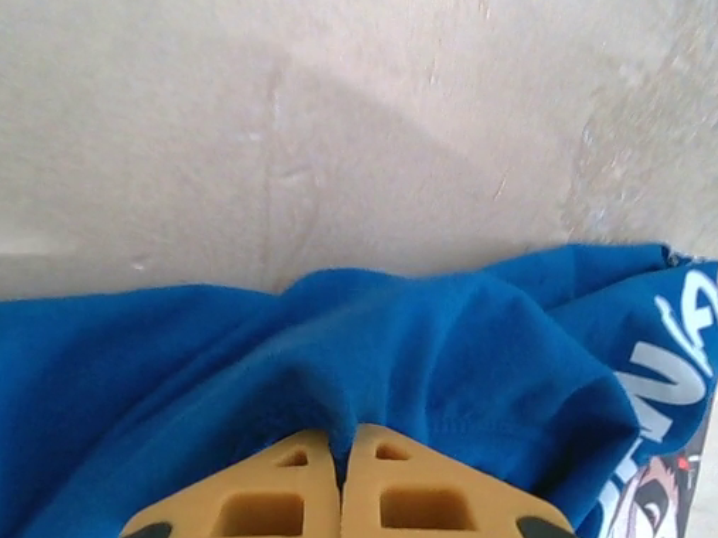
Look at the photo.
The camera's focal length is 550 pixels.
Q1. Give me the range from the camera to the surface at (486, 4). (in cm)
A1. 16.2 cm

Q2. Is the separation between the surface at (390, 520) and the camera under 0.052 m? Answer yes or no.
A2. no

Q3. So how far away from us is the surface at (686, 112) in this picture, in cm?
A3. 23.3 cm

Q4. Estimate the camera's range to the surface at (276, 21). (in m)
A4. 0.129 m

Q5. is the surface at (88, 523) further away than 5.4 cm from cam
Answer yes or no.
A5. yes

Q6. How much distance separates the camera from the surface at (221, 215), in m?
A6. 0.135 m

